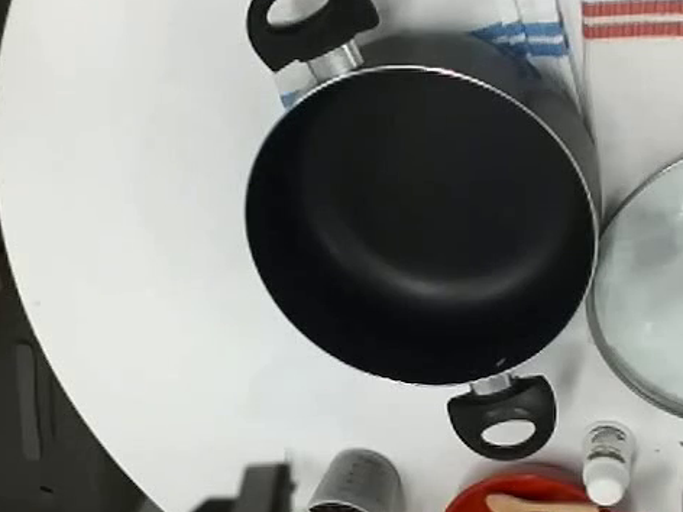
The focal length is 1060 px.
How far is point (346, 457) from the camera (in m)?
1.012
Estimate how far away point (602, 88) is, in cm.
73.6
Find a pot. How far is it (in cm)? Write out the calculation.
Pixel: (424, 190)
Opposite edges: (337, 358), (482, 41)
Apparent span = √((482 - 337)² + (358 - 41)²) = 349 px
Real span ≈ 26.0 cm
Distance = focal length × real span / apparent span = 1060 × 26.0 / 349 = 79.0 cm
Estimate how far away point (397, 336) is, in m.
0.840
